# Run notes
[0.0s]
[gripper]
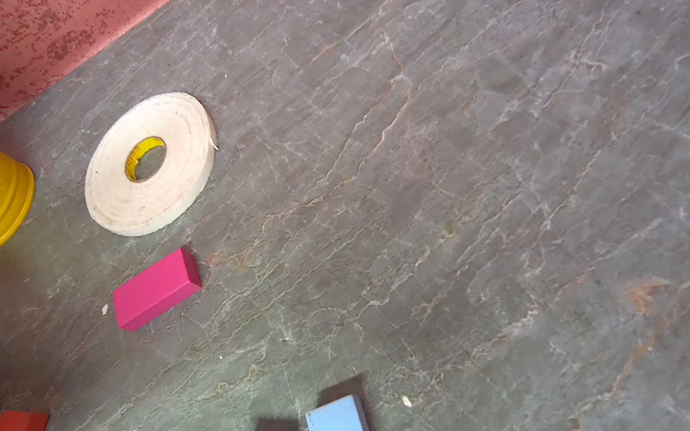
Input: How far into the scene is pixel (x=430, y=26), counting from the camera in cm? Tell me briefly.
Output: Pixel (x=430, y=26) has a depth from the camera of 31.7 cm.
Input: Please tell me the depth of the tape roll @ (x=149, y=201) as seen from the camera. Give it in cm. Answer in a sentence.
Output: Relative to the camera, the tape roll @ (x=149, y=201) sits at a depth of 31.6 cm.
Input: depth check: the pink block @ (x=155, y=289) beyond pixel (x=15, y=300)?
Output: no
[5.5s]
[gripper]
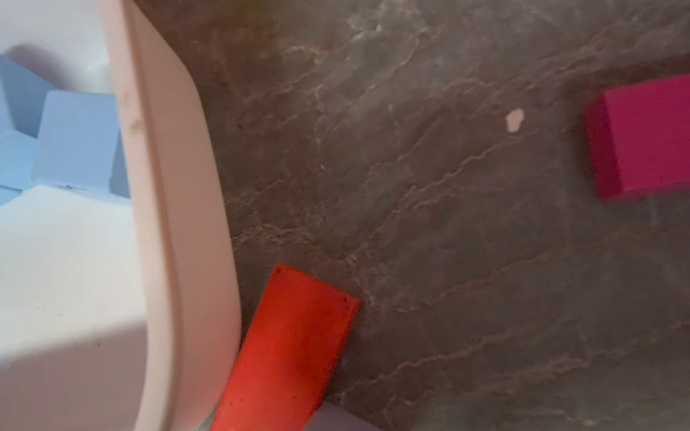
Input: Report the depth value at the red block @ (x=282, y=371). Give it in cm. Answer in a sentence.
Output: The image puts the red block @ (x=282, y=371) at a depth of 12.3 cm.
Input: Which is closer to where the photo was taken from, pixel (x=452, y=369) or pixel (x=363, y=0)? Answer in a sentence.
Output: From the camera's viewpoint, the closer of pixel (x=452, y=369) and pixel (x=363, y=0) is pixel (x=452, y=369).
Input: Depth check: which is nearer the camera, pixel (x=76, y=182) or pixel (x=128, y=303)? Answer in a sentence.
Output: Pixel (x=76, y=182) and pixel (x=128, y=303) differ in depth, and the closer of them is pixel (x=76, y=182).
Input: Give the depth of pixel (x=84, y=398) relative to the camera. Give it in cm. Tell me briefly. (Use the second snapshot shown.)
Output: The image puts pixel (x=84, y=398) at a depth of 14.5 cm.
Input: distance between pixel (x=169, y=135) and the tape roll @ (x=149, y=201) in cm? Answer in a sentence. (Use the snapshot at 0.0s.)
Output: The segment joining pixel (x=169, y=135) and the tape roll @ (x=149, y=201) has a length of 5.8 cm.
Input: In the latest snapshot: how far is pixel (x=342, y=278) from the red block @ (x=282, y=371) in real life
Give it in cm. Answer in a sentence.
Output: The 3D distance between the red block @ (x=282, y=371) and pixel (x=342, y=278) comes to 3.5 cm.
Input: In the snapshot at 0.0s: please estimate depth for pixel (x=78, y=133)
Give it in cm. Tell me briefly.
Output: The image puts pixel (x=78, y=133) at a depth of 39.3 cm.
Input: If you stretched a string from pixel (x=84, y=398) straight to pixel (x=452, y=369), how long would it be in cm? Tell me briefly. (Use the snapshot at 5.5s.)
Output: The 3D distance between pixel (x=84, y=398) and pixel (x=452, y=369) comes to 13.5 cm.
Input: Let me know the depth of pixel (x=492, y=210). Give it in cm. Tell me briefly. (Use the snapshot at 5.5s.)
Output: Pixel (x=492, y=210) sits 13.5 cm from the camera.
